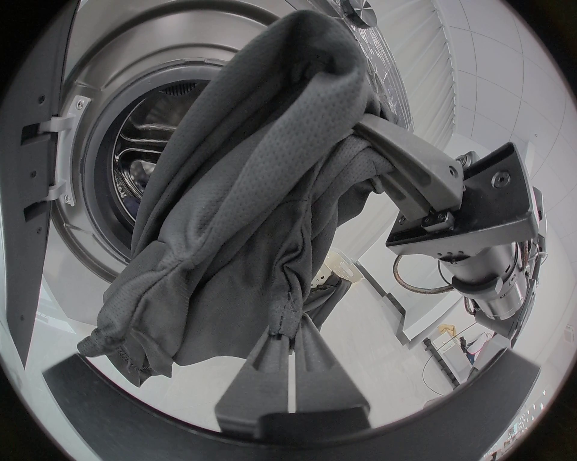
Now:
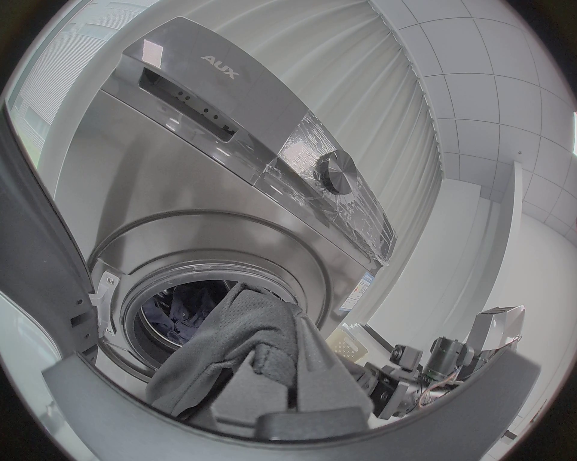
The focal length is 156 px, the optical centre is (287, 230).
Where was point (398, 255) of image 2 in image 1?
hidden
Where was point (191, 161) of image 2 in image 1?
out of view
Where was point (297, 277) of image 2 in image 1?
hidden
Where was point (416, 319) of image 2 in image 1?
[405, 263]
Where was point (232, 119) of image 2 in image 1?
out of view
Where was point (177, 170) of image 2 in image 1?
out of view
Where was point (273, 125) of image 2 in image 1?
out of view
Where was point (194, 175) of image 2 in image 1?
out of view
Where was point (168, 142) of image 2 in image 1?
out of view
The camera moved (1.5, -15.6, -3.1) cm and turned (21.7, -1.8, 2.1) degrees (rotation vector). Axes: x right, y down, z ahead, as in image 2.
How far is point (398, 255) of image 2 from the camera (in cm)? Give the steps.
In image 1: hidden, so can't triangulate
Estimated depth ~ 168.6 cm
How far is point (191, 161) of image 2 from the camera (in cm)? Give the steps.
In image 1: out of view, so can't triangulate
Estimated depth ~ 12.6 cm
